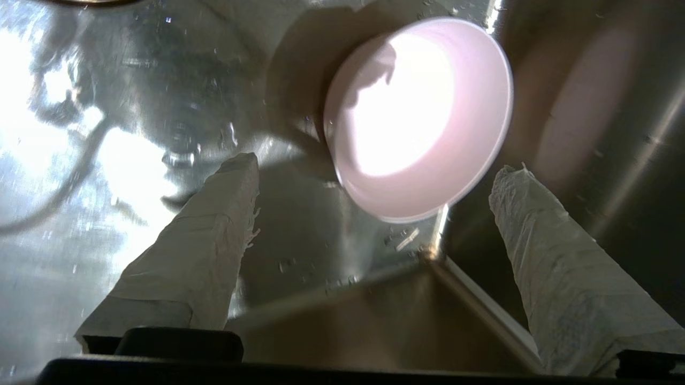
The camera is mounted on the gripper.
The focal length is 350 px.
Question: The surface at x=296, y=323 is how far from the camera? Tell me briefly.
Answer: About 26.8 centimeters.

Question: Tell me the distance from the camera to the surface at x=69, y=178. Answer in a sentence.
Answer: The surface at x=69, y=178 sits about 18.3 centimeters away.

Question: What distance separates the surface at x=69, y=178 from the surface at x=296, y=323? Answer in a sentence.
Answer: They're about 17.8 centimeters apart.

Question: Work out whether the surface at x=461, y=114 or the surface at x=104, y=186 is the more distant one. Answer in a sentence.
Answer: The surface at x=461, y=114 lies farther out.

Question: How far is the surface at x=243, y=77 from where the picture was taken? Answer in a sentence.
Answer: I'd say 20.3 centimeters.

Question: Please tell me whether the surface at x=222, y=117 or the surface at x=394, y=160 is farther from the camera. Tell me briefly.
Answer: The surface at x=394, y=160.

